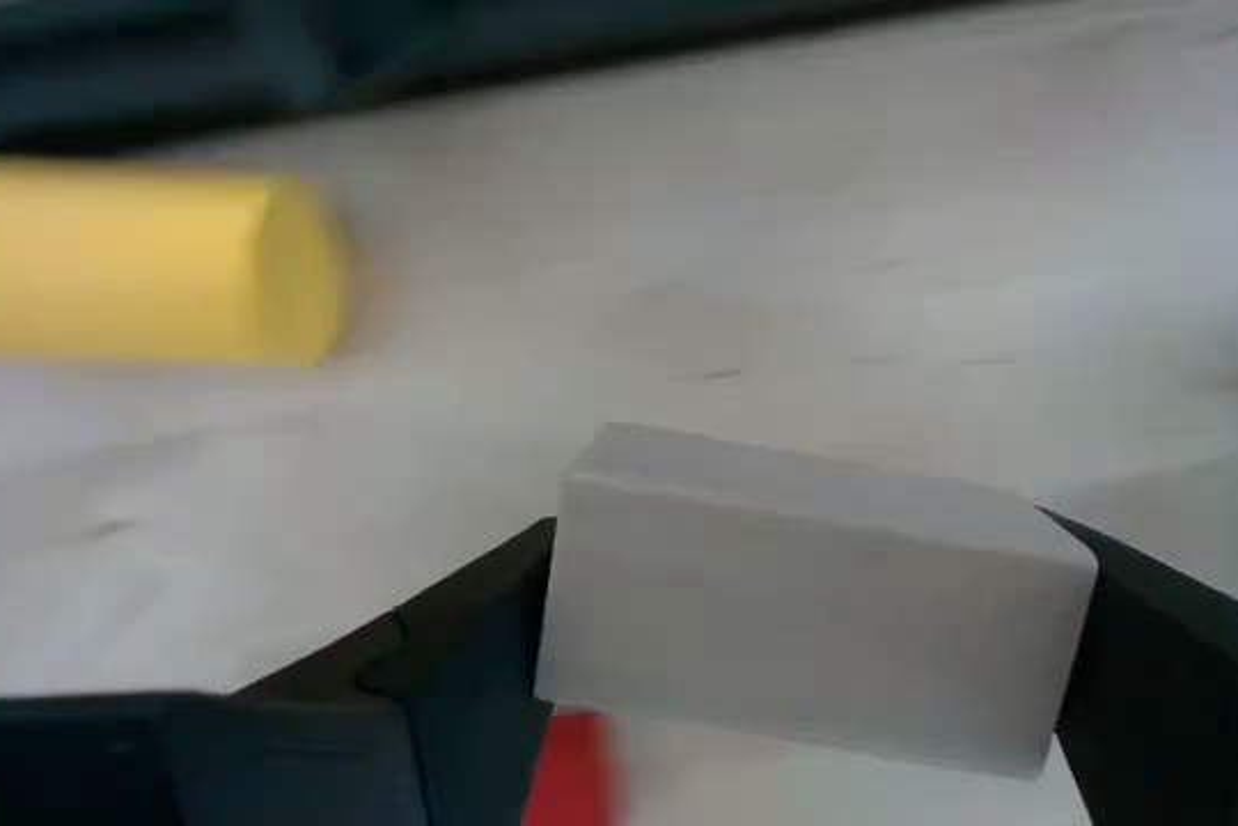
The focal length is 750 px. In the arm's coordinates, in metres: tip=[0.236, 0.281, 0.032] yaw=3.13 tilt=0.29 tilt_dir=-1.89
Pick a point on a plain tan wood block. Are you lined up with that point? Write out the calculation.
Plain tan wood block: pixel (805, 599)
Going straight down, the gripper lands at: (779, 550)
Error right in the picture ≈ -0.002 m
Error up in the picture ≈ 0.001 m
Picture right, in the arm's axes = (cos(yaw), sin(yaw)) = (cos(3.13), sin(3.13)) = (-1.000, 0.012)
Picture up, in the arm's axes = (-sin(yaw), cos(yaw)) = (-0.012, -1.000)
Move = error right * picture right + error up * picture up = -0.002 * (-1.000, 0.012) + 0.001 * (-0.012, -1.000) = (0.002, -0.001) m
New position = tip + move = (0.236, 0.281) + (0.002, -0.001) = (0.238, 0.280) m
Length of the move = sqrt(0.002^2 + (-0.001)^2) = 0.002 m
Lined up (within 0.02 m)? 0.002 < 0.02, so yes
